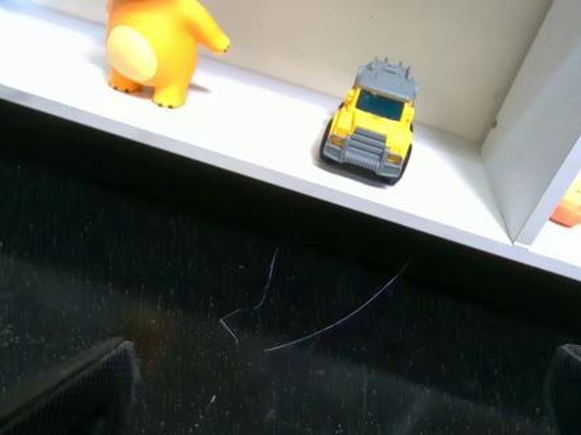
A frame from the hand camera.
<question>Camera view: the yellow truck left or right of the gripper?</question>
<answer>right</answer>
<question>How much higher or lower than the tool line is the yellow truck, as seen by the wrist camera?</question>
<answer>up by 0.015 metres</answer>
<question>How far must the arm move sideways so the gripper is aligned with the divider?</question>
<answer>right by 0.149 metres</answer>
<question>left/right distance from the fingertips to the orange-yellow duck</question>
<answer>left by 0.132 metres</answer>
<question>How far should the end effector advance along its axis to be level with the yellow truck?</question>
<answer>0.230 metres</answer>
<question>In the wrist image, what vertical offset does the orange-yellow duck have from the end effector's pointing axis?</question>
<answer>up by 0.061 metres</answer>
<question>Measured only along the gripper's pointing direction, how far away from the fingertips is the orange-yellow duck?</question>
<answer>0.256 metres</answer>
